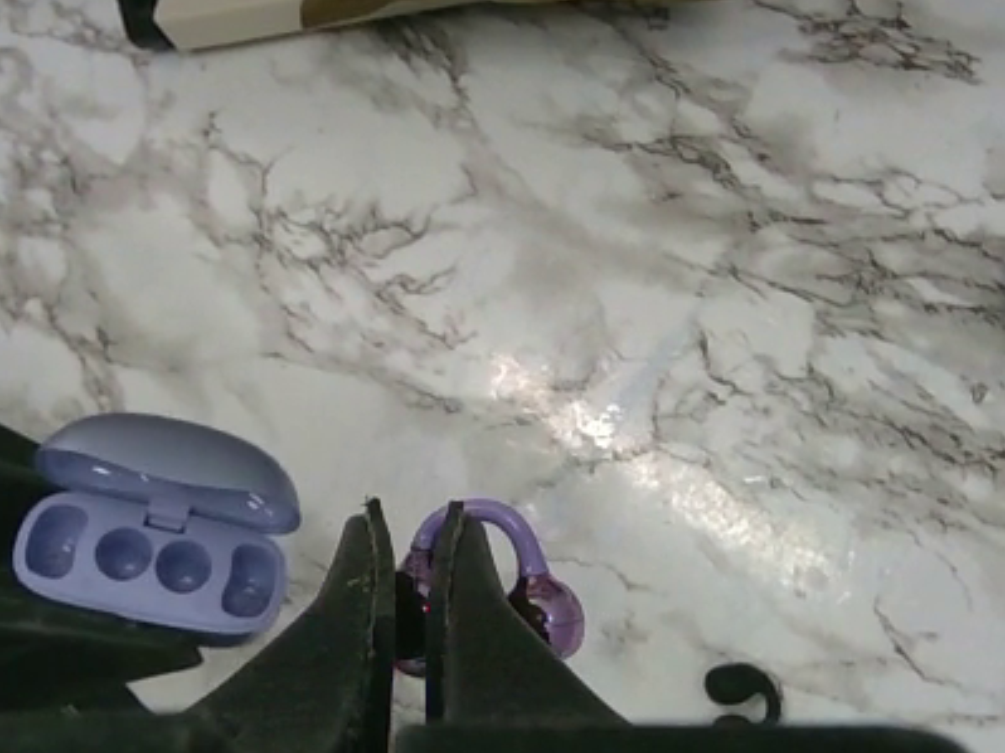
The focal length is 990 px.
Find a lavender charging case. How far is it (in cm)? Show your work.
Location: (154, 535)
Edges: (55, 495), (280, 549)
Size in the image = √((280 - 55)² + (549 - 495)²) = 231 px
Physical size ≈ 5.5 cm
Distance from the camera = focal length × physical size / size in the image = 990 × 5.5 / 231 = 23.6 cm
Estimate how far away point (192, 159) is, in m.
0.485
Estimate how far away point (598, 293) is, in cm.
38.1
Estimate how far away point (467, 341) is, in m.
0.396
